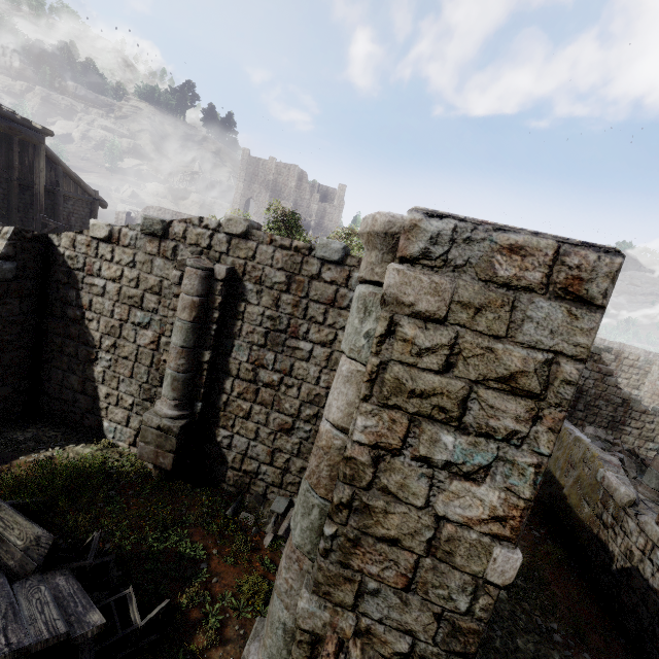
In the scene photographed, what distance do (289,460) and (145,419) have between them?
3.59m

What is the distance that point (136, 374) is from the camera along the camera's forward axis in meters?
8.73

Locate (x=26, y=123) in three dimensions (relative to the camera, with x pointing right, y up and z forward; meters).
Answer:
(-14.13, 9.62, 15.35)

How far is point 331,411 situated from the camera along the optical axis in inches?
112

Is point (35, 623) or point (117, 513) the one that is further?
point (117, 513)

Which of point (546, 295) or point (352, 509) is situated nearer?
point (546, 295)

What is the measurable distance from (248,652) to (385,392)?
3.63 meters

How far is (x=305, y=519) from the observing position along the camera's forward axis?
2.95 meters

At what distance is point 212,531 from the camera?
717 cm

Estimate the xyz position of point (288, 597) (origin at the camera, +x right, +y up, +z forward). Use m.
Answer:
(-0.38, -2.48, 3.04)

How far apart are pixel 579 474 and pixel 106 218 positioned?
76167 millimetres

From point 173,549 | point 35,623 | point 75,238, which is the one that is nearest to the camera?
point 35,623

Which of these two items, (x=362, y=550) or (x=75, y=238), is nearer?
(x=362, y=550)

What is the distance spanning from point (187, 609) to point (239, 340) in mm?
5090

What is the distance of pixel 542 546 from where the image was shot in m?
9.74

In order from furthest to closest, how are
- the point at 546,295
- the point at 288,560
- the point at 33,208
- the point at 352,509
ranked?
the point at 33,208 → the point at 288,560 → the point at 352,509 → the point at 546,295

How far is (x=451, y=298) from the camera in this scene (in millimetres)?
2127

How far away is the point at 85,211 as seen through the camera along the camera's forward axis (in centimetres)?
2170

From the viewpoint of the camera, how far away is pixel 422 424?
2273 millimetres

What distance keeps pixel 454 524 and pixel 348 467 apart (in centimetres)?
83

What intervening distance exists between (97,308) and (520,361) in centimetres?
988

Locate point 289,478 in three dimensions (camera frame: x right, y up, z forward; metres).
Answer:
(-0.98, -3.69, 8.16)

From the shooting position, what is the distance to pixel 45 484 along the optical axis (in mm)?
6691
